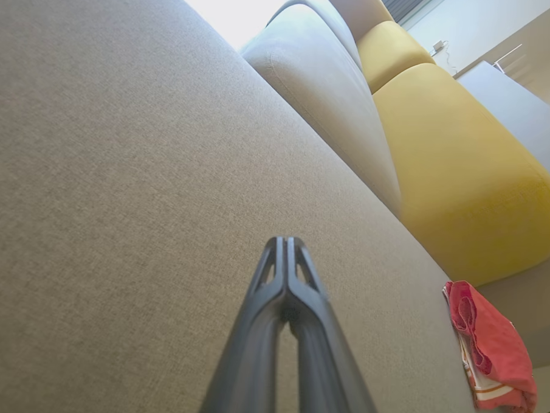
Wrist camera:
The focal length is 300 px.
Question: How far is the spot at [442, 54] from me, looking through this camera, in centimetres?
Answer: Approximately 204.4 centimetres

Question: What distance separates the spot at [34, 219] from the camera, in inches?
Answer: Approximately 5.6 inches

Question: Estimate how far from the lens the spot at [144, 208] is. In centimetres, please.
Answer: Approximately 18.5 centimetres

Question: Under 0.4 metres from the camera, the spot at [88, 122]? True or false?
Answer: True

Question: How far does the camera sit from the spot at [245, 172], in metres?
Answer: Approximately 0.269 metres

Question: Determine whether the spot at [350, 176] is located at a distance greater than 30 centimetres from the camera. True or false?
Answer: True

